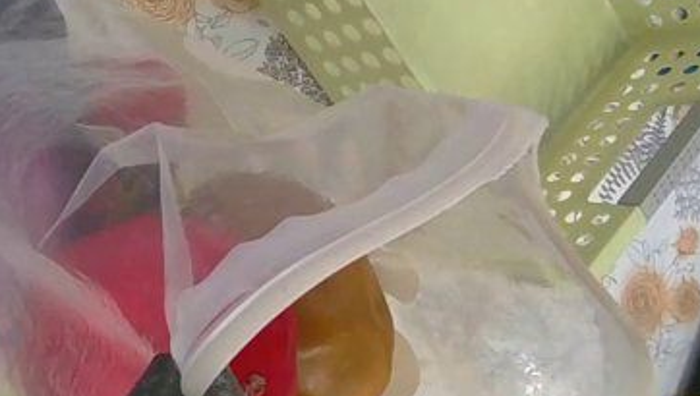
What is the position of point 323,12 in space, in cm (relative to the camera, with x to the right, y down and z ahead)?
(-1.3, -7.9, 36.9)

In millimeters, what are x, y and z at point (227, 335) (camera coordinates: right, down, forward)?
(-20, 22, 131)

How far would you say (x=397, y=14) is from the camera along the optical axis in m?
0.451

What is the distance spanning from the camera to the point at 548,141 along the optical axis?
51.3 cm

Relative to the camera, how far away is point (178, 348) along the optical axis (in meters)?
0.130

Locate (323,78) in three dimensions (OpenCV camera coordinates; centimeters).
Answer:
(-1.4, -5.7, 41.2)

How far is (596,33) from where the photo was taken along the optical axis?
0.534 metres

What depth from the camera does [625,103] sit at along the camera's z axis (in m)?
0.507

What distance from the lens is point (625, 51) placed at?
21.43 inches

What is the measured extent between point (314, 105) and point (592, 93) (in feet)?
0.644

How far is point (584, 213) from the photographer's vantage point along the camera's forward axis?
1.474ft

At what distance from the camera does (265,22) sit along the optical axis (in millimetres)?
408

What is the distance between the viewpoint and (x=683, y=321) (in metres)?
0.585
